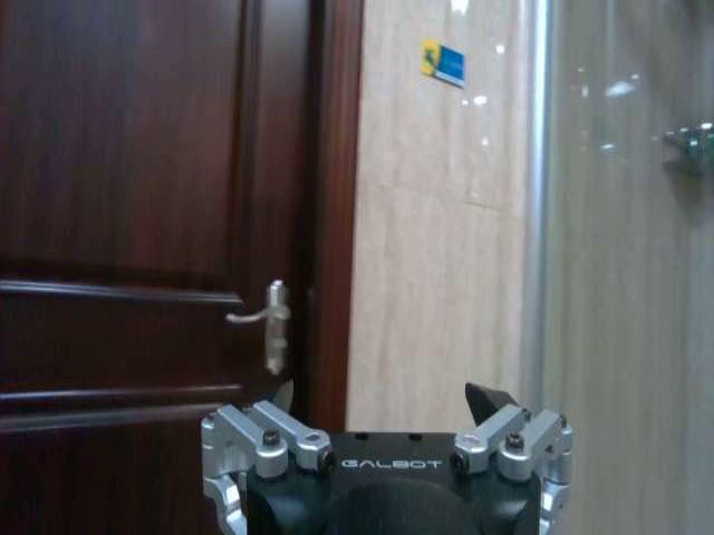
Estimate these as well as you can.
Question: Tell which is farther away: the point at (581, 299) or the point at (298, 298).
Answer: The point at (581, 299) is the more distant one.

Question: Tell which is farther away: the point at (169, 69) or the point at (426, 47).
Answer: The point at (426, 47) is the more distant one.

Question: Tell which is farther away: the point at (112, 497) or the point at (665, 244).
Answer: The point at (665, 244) is the more distant one.

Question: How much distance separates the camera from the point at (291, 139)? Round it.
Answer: Somewhere near 77 centimetres.

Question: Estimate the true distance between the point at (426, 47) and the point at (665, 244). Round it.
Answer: The distance is about 98 centimetres.

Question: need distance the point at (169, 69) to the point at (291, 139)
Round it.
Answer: About 25 centimetres, straight-line.

